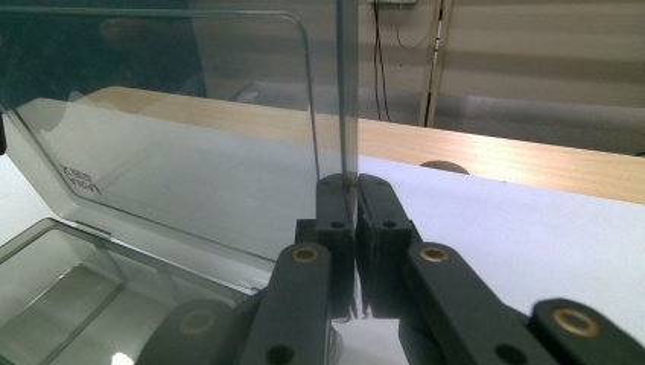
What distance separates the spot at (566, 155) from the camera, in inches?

Around 12.5 in.

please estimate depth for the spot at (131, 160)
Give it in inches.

Looks like 6.7 in.

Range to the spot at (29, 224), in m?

It's 0.259 m away.

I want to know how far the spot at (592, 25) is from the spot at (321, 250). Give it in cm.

That's roughly 146.0 cm.

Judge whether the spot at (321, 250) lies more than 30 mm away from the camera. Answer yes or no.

Yes

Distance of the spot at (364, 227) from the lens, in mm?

Maybe 83 mm.

